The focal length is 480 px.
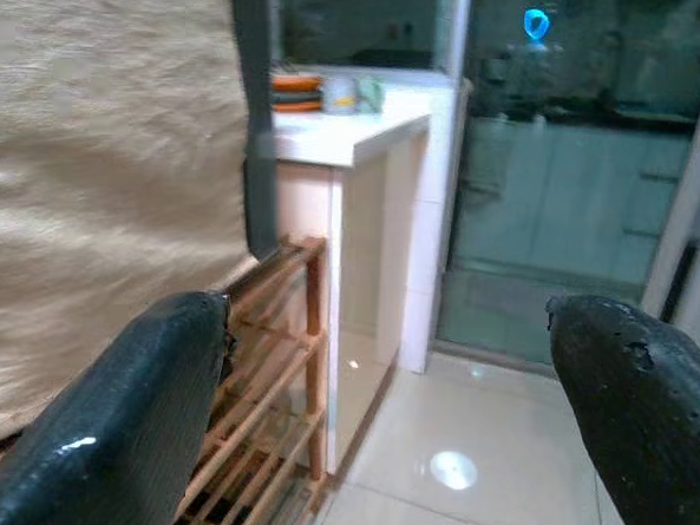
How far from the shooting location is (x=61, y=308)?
0.351 m

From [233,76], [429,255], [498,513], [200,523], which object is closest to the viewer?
[233,76]

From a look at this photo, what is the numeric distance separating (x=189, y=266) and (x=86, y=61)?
20.2 centimetres

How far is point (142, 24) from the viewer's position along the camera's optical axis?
0.372m

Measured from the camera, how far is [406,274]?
3.796ft

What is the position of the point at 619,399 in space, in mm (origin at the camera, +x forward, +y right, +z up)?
(75, 43, -22)

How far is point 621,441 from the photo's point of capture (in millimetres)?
76

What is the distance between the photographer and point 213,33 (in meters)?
0.449

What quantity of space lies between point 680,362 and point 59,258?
1.239 feet

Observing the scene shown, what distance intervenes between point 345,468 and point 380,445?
10.0 centimetres

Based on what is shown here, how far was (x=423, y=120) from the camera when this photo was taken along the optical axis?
0.980m

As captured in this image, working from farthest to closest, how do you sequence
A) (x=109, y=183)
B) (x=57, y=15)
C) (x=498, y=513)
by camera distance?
1. (x=498, y=513)
2. (x=109, y=183)
3. (x=57, y=15)

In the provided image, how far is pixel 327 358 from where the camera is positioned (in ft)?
2.802

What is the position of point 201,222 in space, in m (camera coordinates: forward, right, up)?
(0.483, -0.151, 0.041)

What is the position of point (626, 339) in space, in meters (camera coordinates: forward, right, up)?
(0.074, 0.043, -0.012)

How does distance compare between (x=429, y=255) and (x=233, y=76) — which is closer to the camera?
(x=233, y=76)

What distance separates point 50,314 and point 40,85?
6.22 inches

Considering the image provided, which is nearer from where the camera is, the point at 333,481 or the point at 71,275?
the point at 71,275

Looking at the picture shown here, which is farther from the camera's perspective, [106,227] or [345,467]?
[345,467]

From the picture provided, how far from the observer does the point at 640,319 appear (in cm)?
7.7

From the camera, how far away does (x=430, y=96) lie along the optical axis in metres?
1.025

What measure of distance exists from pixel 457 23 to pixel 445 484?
95.4cm

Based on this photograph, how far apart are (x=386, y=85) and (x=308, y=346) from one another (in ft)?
1.973
